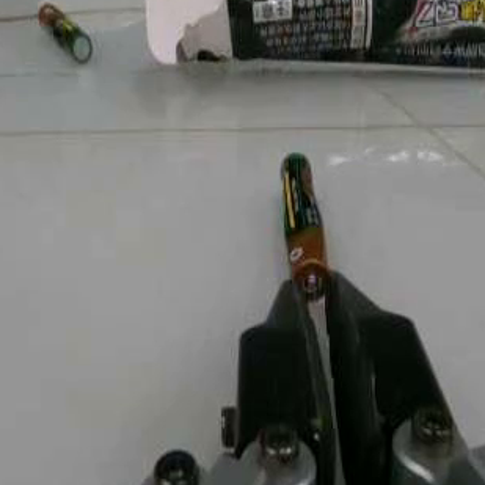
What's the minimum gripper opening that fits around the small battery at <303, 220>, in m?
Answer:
~0.01 metres.
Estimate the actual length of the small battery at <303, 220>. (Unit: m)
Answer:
~0.04 metres.
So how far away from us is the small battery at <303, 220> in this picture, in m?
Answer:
~0.15 metres.
